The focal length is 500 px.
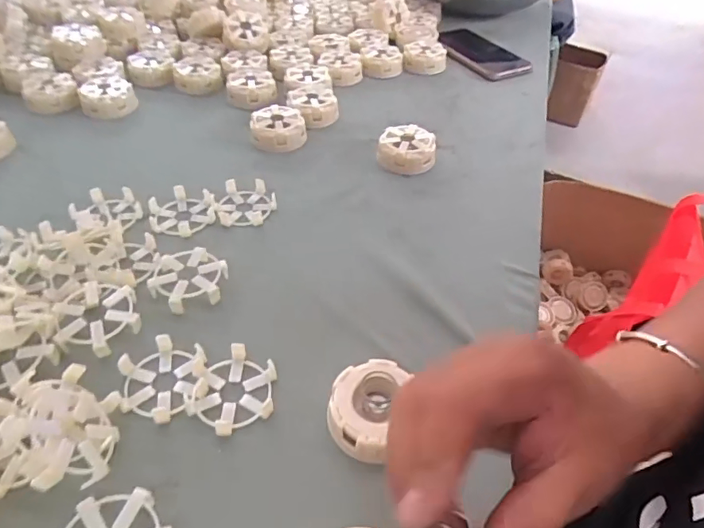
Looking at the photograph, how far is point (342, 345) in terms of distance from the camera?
0.366m

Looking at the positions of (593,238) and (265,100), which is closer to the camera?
(265,100)

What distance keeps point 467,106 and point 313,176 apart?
0.818ft

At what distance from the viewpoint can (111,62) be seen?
595 millimetres

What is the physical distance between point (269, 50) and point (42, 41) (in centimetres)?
28.2

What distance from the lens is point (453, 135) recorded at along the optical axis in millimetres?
588

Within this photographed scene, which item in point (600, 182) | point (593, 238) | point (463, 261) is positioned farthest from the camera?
point (600, 182)

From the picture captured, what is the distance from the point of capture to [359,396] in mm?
320

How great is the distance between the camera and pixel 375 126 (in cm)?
59.1

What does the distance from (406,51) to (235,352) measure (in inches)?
20.19

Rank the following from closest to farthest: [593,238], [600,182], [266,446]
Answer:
[266,446] < [593,238] < [600,182]

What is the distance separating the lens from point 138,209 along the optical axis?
1.490 feet

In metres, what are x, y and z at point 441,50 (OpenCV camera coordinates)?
(0.124, -0.297, 0.694)

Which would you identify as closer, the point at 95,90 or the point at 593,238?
the point at 95,90

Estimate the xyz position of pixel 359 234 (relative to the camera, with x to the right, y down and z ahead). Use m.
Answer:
(0.007, -0.027, 0.458)

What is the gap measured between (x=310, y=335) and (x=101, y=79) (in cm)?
41.1

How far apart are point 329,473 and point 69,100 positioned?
1.645ft

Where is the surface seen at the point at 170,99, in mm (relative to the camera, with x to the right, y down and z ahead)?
(-217, -197, 596)

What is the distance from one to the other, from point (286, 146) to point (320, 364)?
0.905 feet

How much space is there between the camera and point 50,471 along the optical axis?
0.830ft

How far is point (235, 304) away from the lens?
0.392m

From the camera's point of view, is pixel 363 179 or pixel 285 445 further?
pixel 363 179

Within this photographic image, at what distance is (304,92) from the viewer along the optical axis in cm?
58.9
